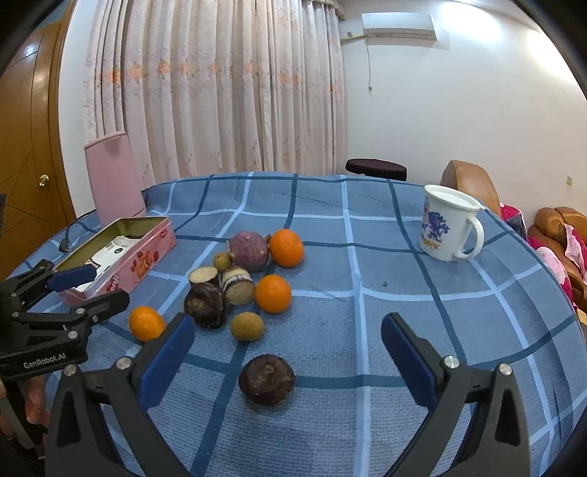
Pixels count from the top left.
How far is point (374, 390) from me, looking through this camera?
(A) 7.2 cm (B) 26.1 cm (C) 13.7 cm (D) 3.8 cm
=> C
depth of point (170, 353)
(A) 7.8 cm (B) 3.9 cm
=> A
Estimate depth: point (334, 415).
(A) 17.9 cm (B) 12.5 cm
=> B
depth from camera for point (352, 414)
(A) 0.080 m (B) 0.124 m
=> B
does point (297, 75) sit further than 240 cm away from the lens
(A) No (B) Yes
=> A
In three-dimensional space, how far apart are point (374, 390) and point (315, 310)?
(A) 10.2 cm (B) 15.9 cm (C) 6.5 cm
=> A
